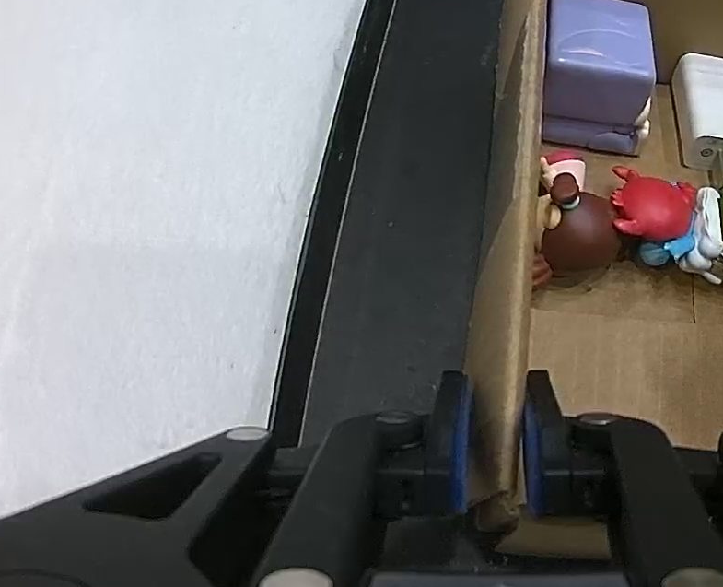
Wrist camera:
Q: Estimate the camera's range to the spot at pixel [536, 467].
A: 101 mm
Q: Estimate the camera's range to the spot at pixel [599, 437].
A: 99 mm
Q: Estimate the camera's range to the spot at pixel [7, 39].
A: 315 mm
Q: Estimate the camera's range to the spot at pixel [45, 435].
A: 242 mm
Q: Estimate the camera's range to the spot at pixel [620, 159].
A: 245 mm
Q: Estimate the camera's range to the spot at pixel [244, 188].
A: 269 mm
